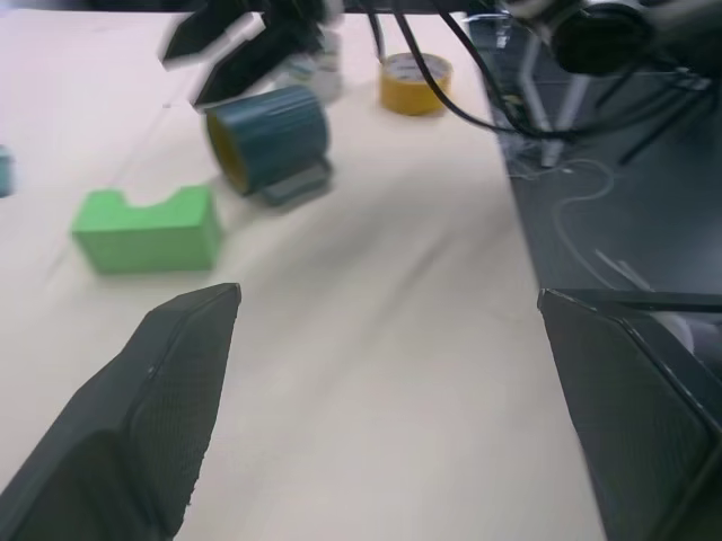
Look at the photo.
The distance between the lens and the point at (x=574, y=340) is 3 in.
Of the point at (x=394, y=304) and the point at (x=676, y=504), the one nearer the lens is the point at (x=676, y=504).
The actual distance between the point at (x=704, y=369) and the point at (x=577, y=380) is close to 1 in.
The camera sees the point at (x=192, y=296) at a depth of 3 in.
